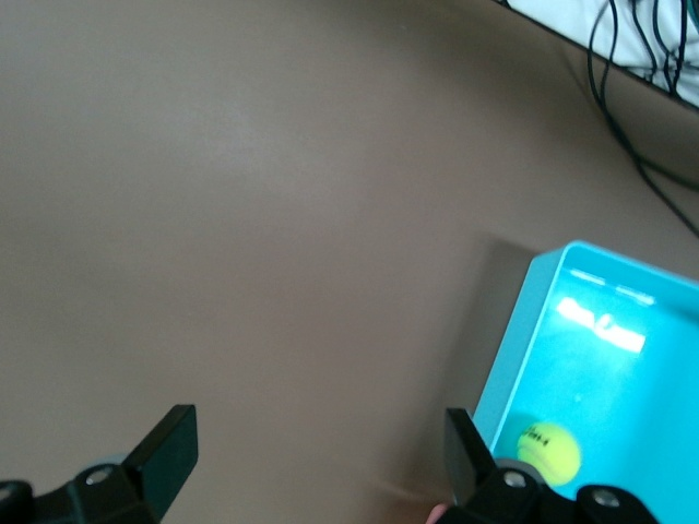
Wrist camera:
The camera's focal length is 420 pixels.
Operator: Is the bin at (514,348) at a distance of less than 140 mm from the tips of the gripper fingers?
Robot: No
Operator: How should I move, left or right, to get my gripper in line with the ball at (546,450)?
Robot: From the hand's current position, the ball at (546,450) is to the right.
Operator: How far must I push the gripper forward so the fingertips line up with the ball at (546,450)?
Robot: Measured along the approach axis, the fingertips are short of the ball at (546,450) by 276 mm.
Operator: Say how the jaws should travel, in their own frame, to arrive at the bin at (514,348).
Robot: The fingertips will meet the bin at (514,348) after a gripper-frame move of 192 mm to the right, 68 mm down and 290 mm forward.
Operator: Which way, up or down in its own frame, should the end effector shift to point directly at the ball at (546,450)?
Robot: In gripper coordinates, the vertical direction toward the ball at (546,450) is down.
